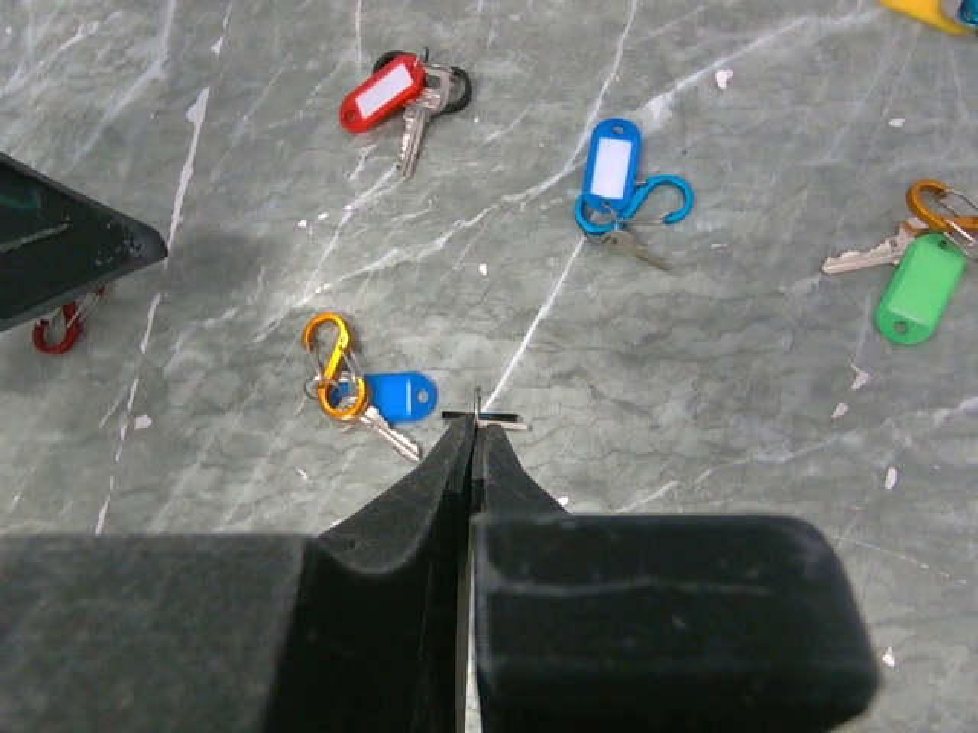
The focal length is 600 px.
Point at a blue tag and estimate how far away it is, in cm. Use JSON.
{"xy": [616, 138], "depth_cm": 26.8}
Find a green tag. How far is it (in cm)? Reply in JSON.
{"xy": [932, 266], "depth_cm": 24.3}
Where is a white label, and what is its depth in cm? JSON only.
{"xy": [395, 80], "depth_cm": 28.4}
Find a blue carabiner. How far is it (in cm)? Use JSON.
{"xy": [653, 182], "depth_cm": 26.4}
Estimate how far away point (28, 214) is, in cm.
20.8
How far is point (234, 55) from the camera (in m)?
0.31
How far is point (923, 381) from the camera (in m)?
0.24
